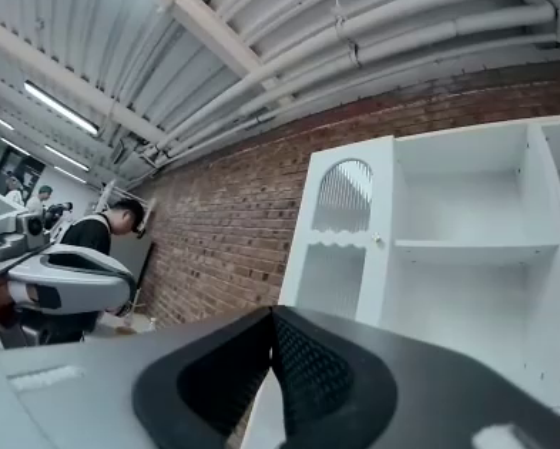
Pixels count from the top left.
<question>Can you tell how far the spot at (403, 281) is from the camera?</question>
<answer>63.5 cm</answer>
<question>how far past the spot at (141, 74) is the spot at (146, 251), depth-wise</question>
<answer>54.7 cm</answer>
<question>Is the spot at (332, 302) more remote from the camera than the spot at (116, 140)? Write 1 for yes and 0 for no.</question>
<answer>0</answer>
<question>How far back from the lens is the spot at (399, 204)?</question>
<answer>58.8 cm</answer>
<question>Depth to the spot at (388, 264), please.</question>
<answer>48.1 cm</answer>
